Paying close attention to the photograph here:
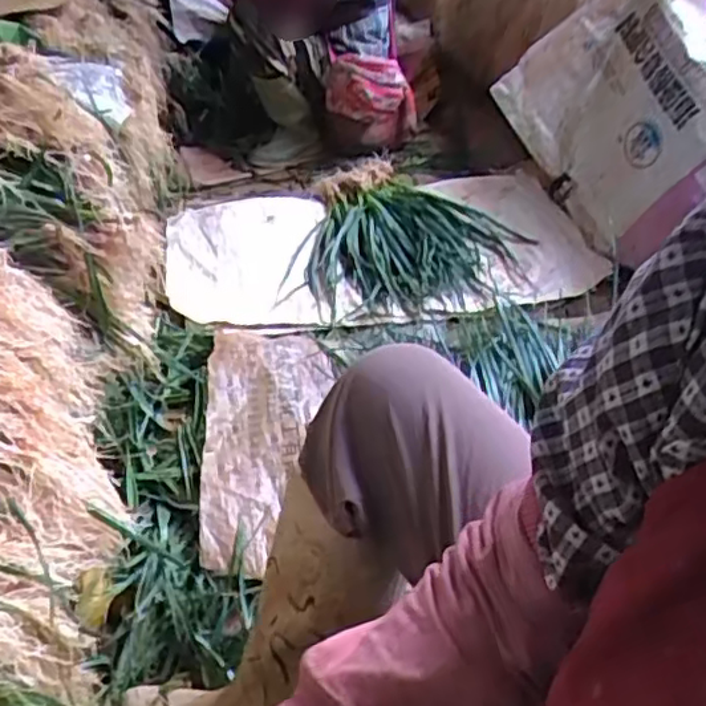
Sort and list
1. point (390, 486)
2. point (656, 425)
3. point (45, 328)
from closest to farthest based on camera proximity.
point (656, 425) < point (390, 486) < point (45, 328)

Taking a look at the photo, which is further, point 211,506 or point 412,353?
point 211,506

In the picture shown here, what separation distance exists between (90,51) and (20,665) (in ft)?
4.555

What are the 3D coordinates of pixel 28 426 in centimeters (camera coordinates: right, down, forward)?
(-31.4, 7.1, 72.1)

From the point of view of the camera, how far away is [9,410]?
2.315ft

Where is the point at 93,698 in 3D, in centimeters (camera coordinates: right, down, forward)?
(-25.7, 34.2, 73.8)

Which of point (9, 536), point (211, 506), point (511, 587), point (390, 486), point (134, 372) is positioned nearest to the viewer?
point (511, 587)

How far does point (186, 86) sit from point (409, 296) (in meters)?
1.112

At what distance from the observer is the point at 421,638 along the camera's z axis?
385mm

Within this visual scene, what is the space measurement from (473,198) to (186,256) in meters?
0.687

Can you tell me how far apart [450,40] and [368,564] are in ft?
7.588

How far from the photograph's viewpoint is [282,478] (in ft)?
3.164

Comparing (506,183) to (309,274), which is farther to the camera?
(506,183)

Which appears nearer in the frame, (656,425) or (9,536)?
(656,425)

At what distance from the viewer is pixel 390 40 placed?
187.2 cm

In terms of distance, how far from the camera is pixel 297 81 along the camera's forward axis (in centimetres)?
186.3

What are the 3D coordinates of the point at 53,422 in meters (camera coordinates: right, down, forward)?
(-0.299, 0.070, 0.744)

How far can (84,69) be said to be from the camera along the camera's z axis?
1.483 meters

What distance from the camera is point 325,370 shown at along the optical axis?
1140mm

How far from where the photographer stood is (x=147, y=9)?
198.7 cm

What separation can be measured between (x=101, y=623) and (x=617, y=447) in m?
0.680

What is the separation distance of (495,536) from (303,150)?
70.47 inches

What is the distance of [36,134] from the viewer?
0.896 metres
